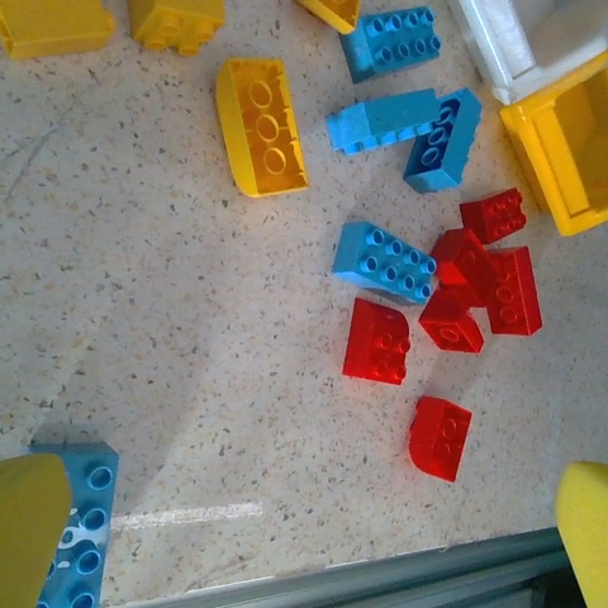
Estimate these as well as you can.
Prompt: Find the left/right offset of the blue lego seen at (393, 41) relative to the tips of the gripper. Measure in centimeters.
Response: 4.7 cm to the right.

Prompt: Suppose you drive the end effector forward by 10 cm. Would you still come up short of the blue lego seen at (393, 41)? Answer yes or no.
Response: Yes.

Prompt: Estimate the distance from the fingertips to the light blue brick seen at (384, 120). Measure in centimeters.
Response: Approx. 22.6 cm.

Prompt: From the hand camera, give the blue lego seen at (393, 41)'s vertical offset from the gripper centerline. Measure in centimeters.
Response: 7.9 cm up.

